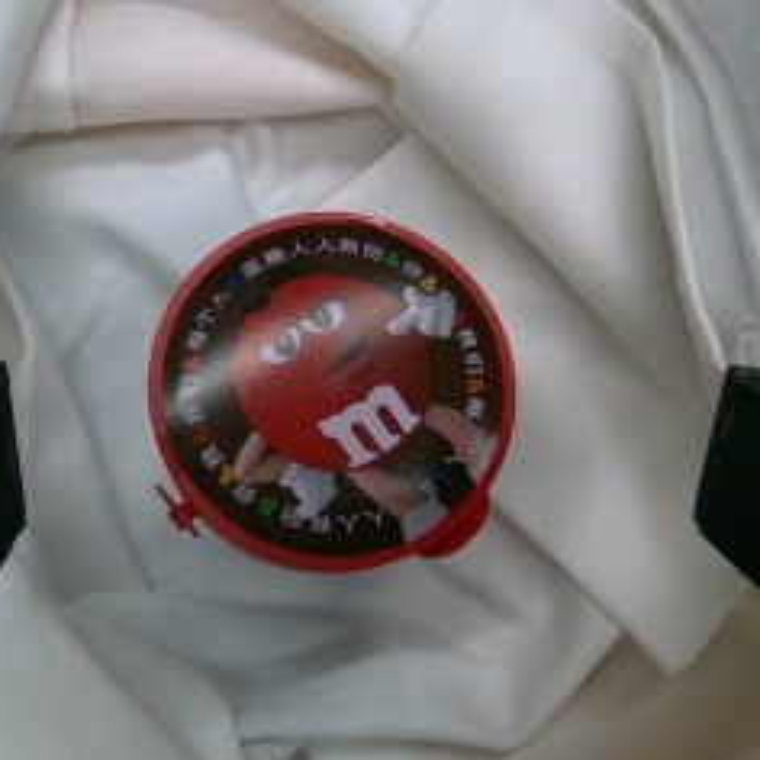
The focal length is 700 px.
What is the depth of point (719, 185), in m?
0.15
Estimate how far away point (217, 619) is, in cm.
17.3
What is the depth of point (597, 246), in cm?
17.5
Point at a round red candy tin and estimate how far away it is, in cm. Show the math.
Pixel: (330, 368)
Edges: (149, 392), (513, 392)
Size in pixels = 513 - 149 = 364 px
True size: about 6.3 cm
Depth = focal length * true size / size in pixels = 700 * 6.3 / 364 = 12.1 cm
